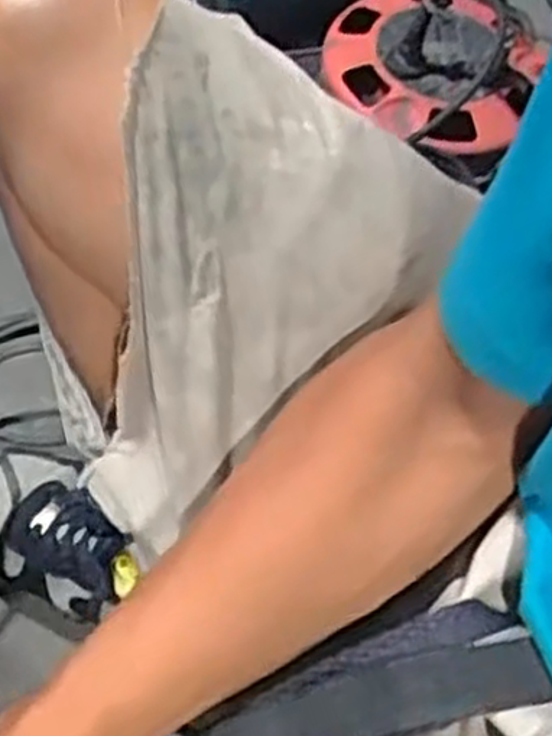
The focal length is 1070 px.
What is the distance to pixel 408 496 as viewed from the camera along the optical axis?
1.385ft

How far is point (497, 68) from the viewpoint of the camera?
948 mm

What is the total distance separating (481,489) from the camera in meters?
0.427

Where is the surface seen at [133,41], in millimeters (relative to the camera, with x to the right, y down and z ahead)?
(-59, -135, 431)

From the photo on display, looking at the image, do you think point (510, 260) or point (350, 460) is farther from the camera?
point (350, 460)

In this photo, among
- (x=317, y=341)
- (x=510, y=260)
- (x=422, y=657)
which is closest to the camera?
(x=510, y=260)

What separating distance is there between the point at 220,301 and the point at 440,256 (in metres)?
0.095

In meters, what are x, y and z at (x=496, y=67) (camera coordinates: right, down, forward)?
(0.191, -0.264, 0.945)

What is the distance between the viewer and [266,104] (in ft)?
1.464

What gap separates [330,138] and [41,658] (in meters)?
0.468

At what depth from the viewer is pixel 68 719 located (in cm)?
42.0

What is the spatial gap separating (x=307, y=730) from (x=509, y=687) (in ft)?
0.247

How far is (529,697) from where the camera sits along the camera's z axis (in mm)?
407

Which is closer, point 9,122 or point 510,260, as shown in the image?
point 510,260

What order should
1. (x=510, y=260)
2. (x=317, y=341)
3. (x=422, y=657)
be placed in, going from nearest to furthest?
1. (x=510, y=260)
2. (x=422, y=657)
3. (x=317, y=341)

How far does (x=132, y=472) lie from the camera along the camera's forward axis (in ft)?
1.675

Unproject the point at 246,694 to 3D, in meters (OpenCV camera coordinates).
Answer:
(-0.013, 0.131, 0.445)

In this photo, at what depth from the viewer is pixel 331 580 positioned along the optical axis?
16.73 inches

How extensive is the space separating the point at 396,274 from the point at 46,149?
15.7cm

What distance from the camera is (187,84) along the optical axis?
0.433 metres

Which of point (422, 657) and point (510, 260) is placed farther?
point (422, 657)

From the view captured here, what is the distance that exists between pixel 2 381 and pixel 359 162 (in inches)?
17.08

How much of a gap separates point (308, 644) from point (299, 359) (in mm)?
116
